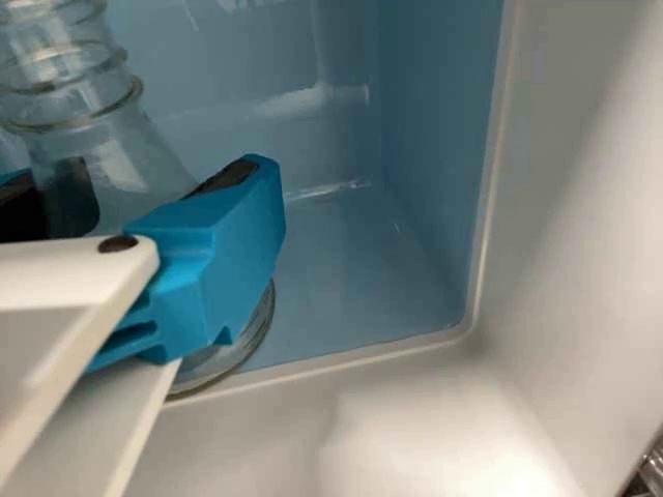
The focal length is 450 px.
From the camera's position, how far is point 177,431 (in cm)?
16.4

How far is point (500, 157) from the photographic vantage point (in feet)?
0.46

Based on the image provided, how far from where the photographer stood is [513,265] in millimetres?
143

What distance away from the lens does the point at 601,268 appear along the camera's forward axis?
0.11 meters

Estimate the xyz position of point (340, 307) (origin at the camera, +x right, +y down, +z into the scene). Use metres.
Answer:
(0.006, 0.026, 0.201)

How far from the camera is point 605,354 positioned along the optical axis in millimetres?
110

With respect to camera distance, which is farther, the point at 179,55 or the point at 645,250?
the point at 179,55

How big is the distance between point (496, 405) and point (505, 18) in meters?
0.12

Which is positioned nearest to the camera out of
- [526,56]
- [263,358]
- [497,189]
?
[526,56]

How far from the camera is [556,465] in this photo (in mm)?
136

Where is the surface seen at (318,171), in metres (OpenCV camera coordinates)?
(-0.005, -0.047, 0.269)

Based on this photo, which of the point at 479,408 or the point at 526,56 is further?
the point at 479,408

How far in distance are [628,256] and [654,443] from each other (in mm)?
45

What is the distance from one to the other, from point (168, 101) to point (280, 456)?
18.3 centimetres

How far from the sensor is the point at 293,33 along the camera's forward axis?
228mm

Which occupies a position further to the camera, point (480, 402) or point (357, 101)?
point (357, 101)

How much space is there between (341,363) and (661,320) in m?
0.11

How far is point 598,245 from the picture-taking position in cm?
10.5

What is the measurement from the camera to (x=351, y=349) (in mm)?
184

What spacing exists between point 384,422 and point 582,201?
0.321 feet

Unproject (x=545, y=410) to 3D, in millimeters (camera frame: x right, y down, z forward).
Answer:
(66, 49, 138)

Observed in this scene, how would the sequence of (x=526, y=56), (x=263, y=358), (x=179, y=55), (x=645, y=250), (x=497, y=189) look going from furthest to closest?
1. (x=179, y=55)
2. (x=263, y=358)
3. (x=497, y=189)
4. (x=526, y=56)
5. (x=645, y=250)

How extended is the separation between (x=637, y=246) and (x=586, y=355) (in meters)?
0.04
